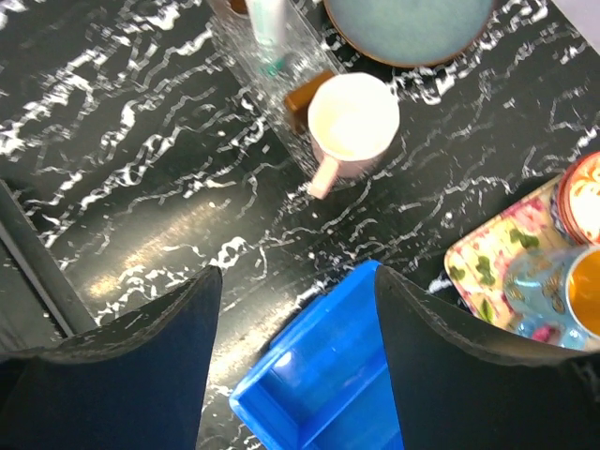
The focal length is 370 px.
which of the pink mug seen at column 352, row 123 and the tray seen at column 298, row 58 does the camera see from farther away the tray
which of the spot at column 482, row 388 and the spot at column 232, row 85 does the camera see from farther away the spot at column 232, row 85
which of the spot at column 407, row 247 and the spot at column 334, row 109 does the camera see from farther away the spot at column 407, row 247
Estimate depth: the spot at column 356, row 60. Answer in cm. 46.5cm
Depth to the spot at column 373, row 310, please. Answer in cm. 43.0cm
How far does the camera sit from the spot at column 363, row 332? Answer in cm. 42.8cm
